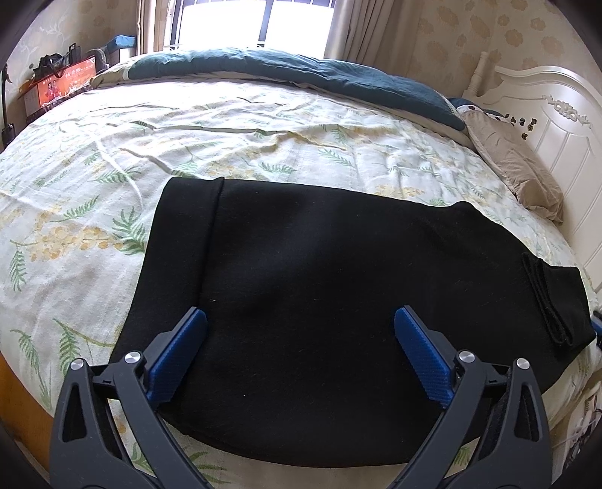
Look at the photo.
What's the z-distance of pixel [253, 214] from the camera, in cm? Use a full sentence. The distance between the lens and pixel [253, 214] is 15.1 cm.
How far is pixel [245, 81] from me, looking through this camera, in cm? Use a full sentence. From where the picture was taken, pixel [245, 81] is about 57.3 cm away.
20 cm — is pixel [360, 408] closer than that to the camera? Yes
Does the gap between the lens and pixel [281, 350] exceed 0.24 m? No
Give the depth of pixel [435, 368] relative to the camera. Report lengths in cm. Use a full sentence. Relative to the camera, pixel [435, 368] sits at a depth of 6.7 cm.
